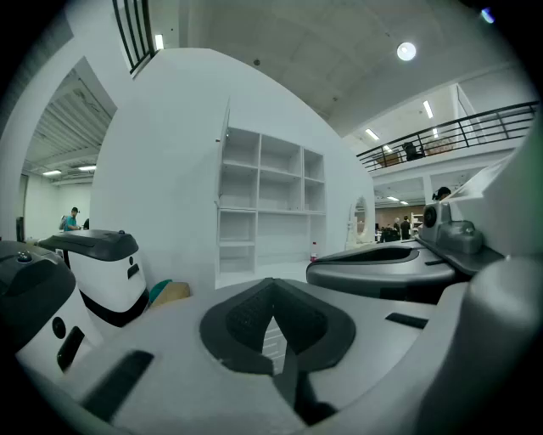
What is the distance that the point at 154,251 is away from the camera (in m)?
0.811

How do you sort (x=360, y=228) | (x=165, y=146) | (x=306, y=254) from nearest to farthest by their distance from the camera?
(x=165, y=146) < (x=306, y=254) < (x=360, y=228)

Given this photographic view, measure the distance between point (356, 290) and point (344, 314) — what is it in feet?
0.063

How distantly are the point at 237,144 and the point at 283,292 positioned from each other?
1266 millimetres

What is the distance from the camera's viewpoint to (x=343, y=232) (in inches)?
64.64

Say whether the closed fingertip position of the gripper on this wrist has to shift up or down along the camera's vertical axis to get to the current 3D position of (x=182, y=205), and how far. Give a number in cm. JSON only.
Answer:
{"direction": "up", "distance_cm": 14.2}

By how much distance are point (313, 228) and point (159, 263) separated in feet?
4.929

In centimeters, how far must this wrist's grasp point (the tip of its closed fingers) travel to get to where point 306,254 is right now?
137.1

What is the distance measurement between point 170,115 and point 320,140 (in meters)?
1.774

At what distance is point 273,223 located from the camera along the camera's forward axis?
122.8 cm

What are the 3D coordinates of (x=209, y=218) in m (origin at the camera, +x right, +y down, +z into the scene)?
(-0.525, 0.023, 1.007)

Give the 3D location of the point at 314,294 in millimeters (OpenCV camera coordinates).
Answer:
(28, 52, 75)

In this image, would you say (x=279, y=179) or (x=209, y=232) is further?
(x=279, y=179)

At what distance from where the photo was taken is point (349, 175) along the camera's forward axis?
1772 mm

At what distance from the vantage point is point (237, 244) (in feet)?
2.898

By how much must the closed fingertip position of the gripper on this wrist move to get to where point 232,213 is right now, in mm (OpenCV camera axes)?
(-344, -74, 962)

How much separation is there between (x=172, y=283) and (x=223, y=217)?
0.685 meters

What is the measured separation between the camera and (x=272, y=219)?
48.23 inches

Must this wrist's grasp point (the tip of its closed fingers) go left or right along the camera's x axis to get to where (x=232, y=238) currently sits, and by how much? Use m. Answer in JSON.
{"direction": "left", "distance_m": 0.344}

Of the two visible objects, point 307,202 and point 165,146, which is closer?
point 165,146

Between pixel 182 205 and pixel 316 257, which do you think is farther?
pixel 316 257

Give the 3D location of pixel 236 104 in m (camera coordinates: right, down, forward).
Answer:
(-0.381, -1.198, 1.086)

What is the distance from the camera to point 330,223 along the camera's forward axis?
1.539 metres

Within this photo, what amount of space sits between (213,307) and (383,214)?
22.658 ft

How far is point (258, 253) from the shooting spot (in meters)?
1.151

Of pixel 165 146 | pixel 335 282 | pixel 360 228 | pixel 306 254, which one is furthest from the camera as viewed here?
pixel 360 228

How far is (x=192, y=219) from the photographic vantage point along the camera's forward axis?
0.951 metres
